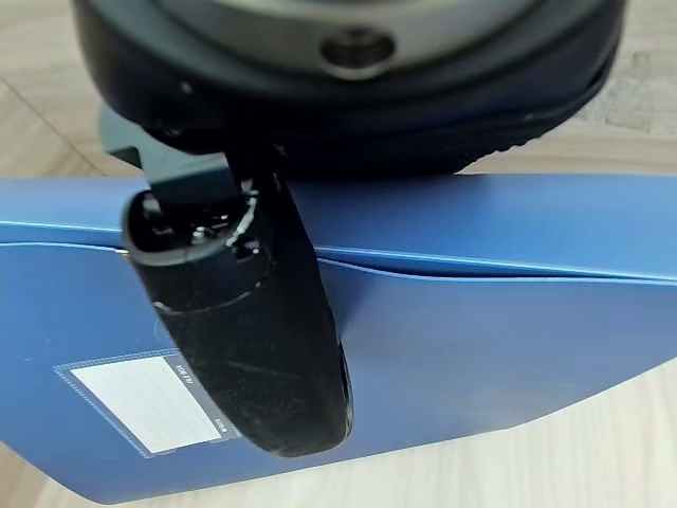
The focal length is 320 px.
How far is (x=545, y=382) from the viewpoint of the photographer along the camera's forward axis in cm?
12.2

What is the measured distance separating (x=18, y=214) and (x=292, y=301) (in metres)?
0.077

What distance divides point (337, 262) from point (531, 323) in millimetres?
56

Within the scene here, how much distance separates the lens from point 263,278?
5.4 centimetres

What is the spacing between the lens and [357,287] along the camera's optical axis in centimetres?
8.1

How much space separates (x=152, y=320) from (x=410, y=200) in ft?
0.270

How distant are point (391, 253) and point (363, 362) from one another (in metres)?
0.050

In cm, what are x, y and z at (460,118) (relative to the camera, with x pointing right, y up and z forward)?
(2.4, 2.8, 6.2)

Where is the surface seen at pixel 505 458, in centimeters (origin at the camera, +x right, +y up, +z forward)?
(11.1, -13.0, 21.3)

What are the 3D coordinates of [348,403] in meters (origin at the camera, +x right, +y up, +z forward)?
(0.003, -0.038, 0.087)

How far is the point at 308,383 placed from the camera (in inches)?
2.73

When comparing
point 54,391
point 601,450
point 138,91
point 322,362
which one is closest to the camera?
point 138,91

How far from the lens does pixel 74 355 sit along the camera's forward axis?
0.105 metres

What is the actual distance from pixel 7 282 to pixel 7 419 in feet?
0.300

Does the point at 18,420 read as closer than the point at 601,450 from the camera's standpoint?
Yes

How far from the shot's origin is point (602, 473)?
205 millimetres

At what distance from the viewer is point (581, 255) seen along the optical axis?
0.240 feet

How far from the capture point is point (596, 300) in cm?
7.8

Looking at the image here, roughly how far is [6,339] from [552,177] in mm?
174

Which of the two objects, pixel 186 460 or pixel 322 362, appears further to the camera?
pixel 186 460

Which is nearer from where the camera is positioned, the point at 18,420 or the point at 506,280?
the point at 506,280

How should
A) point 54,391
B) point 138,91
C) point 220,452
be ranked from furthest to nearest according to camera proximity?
point 220,452
point 54,391
point 138,91

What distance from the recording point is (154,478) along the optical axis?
7.08 inches
